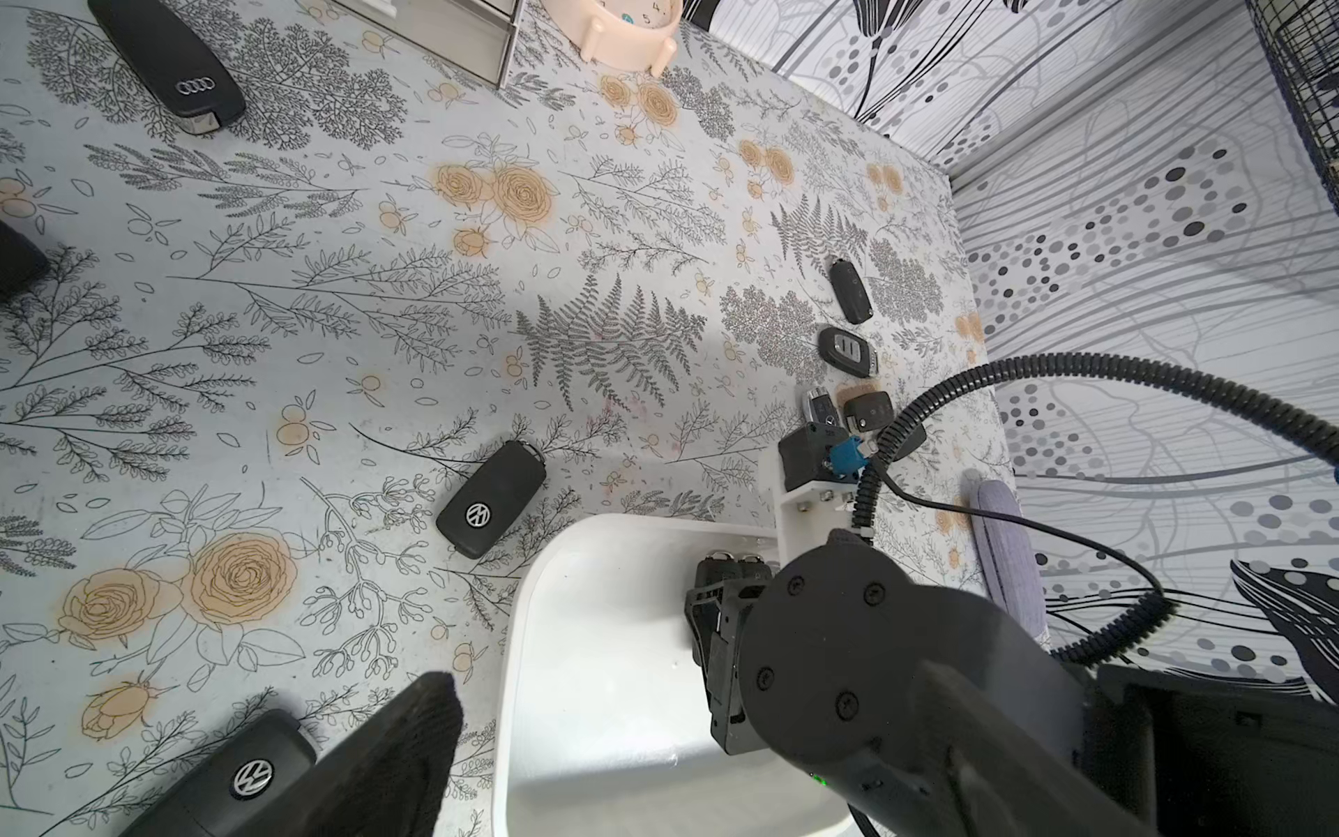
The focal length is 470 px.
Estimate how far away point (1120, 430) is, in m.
0.595
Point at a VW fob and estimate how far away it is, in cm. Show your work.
Location: (493, 500)
Endpoints: (470, 475), (516, 518)
Size in the image = √((516 - 470)² + (518 - 475)²) = 63 px
True size ≈ 3.4 cm
Depth = focal length · true size / size in the image = 470 · 3.4 / 63 = 25.4 cm
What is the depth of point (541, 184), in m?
0.346
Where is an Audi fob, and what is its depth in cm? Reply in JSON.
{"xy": [169, 61], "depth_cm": 23.1}
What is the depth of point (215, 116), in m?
0.241
